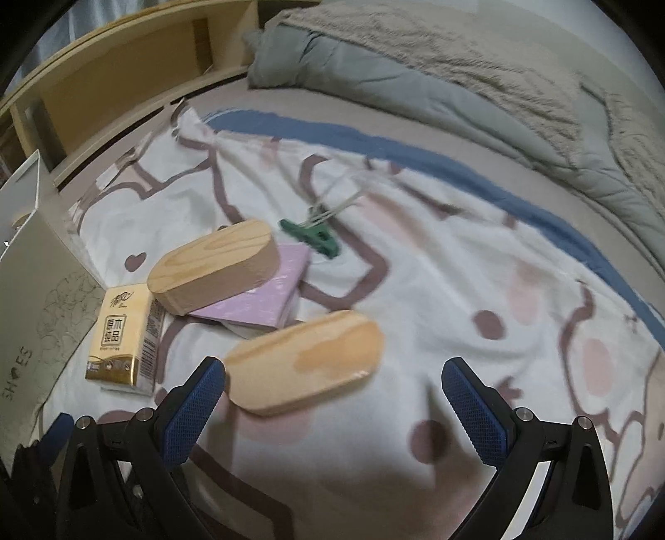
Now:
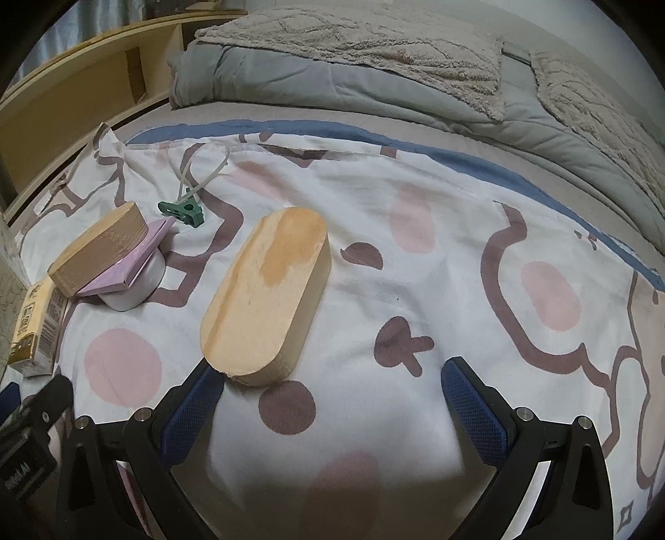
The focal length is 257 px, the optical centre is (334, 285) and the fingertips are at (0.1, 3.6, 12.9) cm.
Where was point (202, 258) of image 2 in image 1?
[347, 302]
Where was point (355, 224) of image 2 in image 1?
[484, 291]
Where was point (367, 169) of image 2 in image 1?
[496, 241]
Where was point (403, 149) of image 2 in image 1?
[517, 216]
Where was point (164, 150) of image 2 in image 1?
[271, 150]
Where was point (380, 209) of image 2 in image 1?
[503, 281]
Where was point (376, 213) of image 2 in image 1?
[500, 284]
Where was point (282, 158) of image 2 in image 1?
[418, 204]
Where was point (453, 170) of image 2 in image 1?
[553, 247]
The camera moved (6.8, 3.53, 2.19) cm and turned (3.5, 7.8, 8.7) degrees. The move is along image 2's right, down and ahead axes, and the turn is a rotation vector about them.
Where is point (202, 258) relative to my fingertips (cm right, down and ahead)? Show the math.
Same point in image 1: (347, 302)
Lens distortion: too large to triangulate
Estimated depth: about 13.8 cm
Right of the camera: about -7.9 cm
Down from the camera: about -1.6 cm
From the fingertips = (right, down, depth) - fingertips = (-7.9, -1.6, 13.8) - (0.1, 3.6, 12.9) = (-8.0, -5.2, 0.9) cm
Between the fingers? no
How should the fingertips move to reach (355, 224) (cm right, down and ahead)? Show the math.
Same point in image 1: (484, 291)
Lens distortion: too large to triangulate
Estimated depth: about 14.2 cm
Right of the camera = (x - centre x) * depth / focal length = (355 - 334) * 14.2 / 257 = 1.2 cm
Down from the camera = (y - centre y) * depth / focal length = (224 - 285) * 14.2 / 257 = -3.4 cm
From the fingertips = (right, down, depth) - fingertips = (1.2, -3.4, 14.2) - (0.1, 3.6, 12.9) = (1.1, -7.0, 1.3) cm
Between the fingers? no
